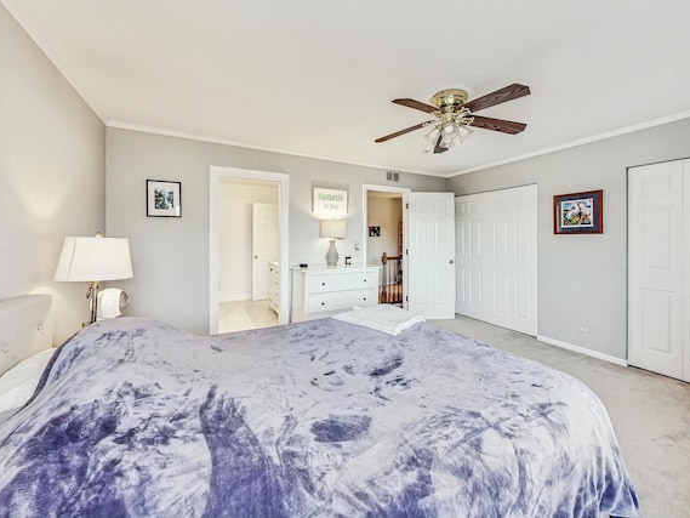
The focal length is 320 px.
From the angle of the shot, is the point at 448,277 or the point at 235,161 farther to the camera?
the point at 448,277

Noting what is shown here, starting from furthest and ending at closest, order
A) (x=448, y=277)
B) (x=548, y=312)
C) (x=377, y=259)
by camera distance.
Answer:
(x=377, y=259) > (x=448, y=277) > (x=548, y=312)

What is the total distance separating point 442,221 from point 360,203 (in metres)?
1.39

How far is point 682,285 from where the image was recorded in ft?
9.13

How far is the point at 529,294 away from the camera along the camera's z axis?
4.12m

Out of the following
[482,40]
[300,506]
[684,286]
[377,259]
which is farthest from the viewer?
[377,259]

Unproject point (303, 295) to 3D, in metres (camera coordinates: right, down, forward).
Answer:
(-0.49, 0.44, 3.86)

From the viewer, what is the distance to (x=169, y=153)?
3.43 metres

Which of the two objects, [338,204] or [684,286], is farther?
[338,204]

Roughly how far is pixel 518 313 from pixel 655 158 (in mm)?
2262

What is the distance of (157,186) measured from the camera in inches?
133

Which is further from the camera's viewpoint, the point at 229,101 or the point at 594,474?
the point at 229,101

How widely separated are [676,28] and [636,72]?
1.53 feet

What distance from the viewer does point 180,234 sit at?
3498mm

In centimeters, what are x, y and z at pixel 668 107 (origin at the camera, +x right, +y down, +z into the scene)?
(279, -131, 260)

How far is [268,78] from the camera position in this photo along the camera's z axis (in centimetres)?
226

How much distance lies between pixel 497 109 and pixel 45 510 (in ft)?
10.9

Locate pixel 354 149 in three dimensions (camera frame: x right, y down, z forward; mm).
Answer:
(132, -1350, 3902)

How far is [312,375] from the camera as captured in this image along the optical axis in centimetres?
141

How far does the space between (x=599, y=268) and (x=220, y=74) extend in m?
4.11

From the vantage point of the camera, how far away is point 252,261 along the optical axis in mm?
6853

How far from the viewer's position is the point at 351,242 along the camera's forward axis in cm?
455

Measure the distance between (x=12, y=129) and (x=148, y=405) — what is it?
1.67 meters
